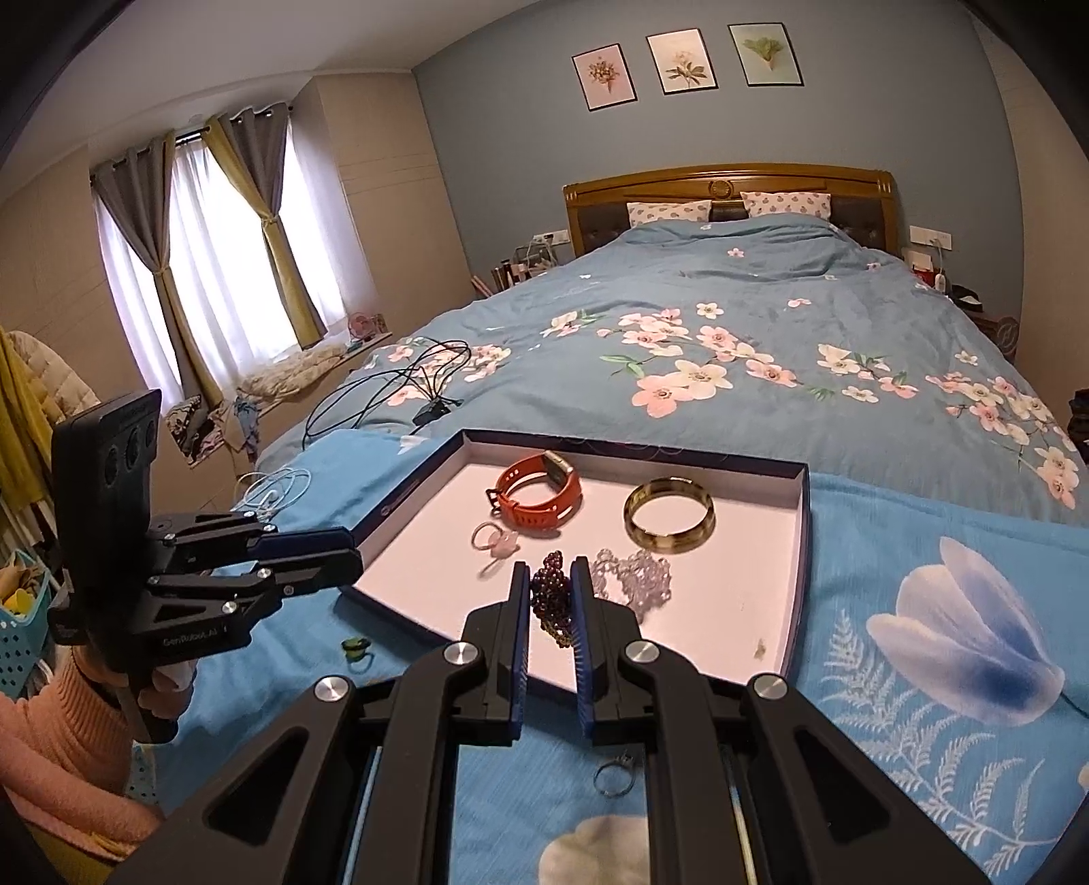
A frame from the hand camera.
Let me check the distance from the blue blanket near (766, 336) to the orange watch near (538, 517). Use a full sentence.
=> From the blue blanket near (766, 336) to the orange watch near (538, 517) it is 67.3 cm.
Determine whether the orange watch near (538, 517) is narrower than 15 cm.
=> yes
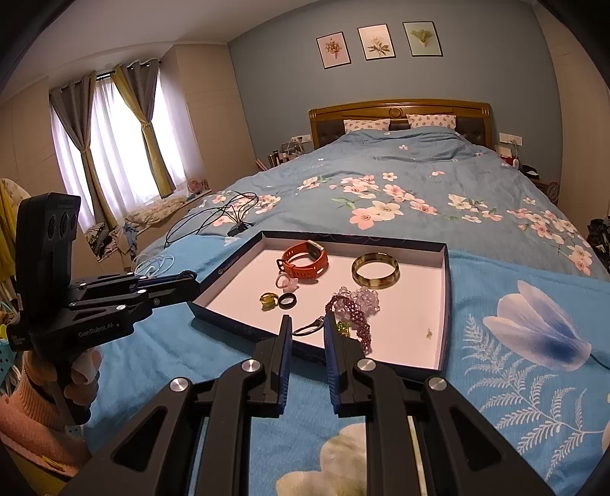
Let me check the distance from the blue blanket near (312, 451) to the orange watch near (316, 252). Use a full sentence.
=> From the blue blanket near (312, 451) to the orange watch near (316, 252) it is 25.7 cm.
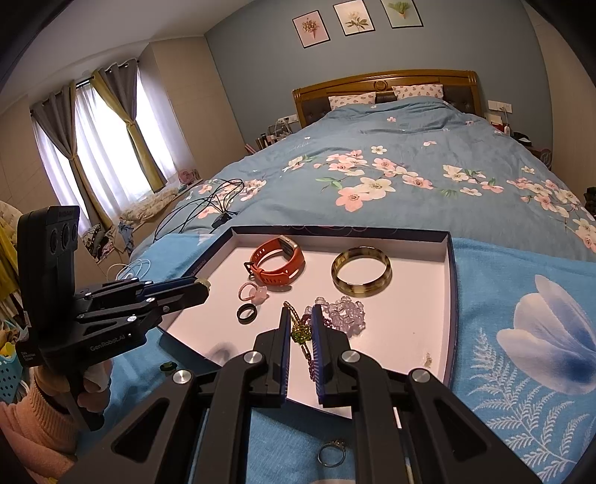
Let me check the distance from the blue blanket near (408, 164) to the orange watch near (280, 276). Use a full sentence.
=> From the blue blanket near (408, 164) to the orange watch near (280, 276) it is 65.4 cm.
